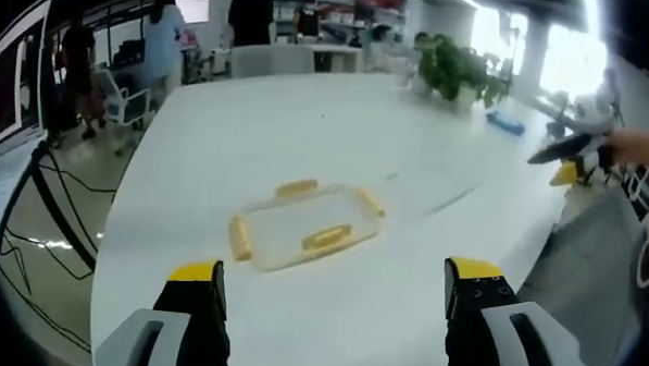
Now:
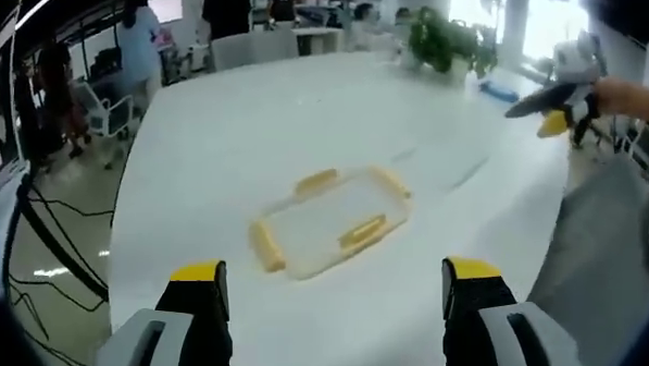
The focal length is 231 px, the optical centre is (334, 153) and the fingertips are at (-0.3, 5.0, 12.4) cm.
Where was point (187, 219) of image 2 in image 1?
[180, 209]
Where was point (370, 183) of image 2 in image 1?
[346, 198]
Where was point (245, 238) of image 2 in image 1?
[225, 230]
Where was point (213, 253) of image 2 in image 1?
[196, 242]
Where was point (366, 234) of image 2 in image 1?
[330, 241]
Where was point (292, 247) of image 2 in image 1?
[262, 242]
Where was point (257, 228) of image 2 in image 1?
[236, 222]
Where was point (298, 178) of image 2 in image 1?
[282, 182]
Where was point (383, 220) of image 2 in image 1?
[347, 230]
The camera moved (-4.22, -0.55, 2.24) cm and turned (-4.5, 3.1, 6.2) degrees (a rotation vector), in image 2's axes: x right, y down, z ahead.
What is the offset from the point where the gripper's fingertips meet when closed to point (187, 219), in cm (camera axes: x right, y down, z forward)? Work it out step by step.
Match in image 1: (180, 209)
Lens distortion: too large to triangulate
Estimated depth ≈ 25.8 cm
Right of the camera ≈ -19.9 cm
Down from the camera ≈ 8.9 cm
Offset = (right, down, depth) − fingertips = (-19.9, 8.9, 25.8) − (-0.3, 5.0, 12.4) = (-19.6, 3.9, 13.4) cm
Between the fingers? no
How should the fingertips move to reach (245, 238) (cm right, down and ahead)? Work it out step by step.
Match in image 1: (225, 230)
Lens distortion: too large to triangulate
Estimated depth ≈ 24.5 cm
Right of the camera ≈ -10.5 cm
Down from the camera ≈ 9.9 cm
Offset = (right, down, depth) − fingertips = (-10.5, 9.9, 24.5) − (-0.3, 5.0, 12.4) = (-10.2, 4.9, 12.1) cm
Between the fingers? no
